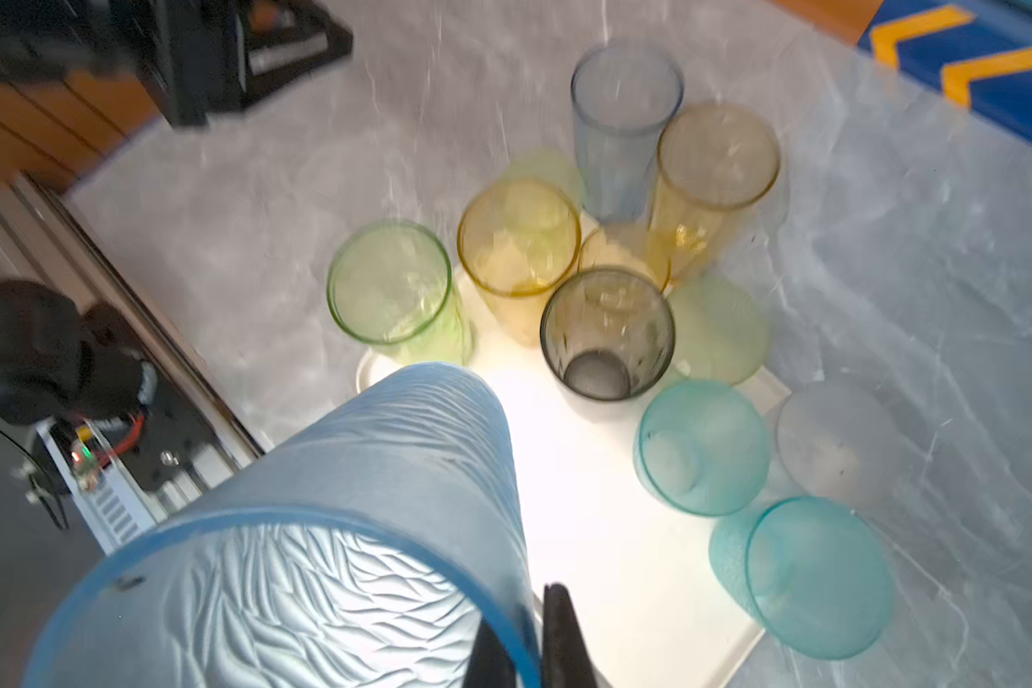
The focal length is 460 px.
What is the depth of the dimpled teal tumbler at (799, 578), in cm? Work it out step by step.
Actual size ≈ 8.0 cm
Edges: (762, 623), (853, 514)
Apparent size = sqrt((853 - 762)^2 + (623 - 514)^2) = 142 px
Distance from the camera = focal length * actual size / apparent size = 460 * 8.0 / 142 = 25.9 cm
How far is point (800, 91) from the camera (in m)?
0.50
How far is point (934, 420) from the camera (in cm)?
39.1
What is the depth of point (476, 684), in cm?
6.9
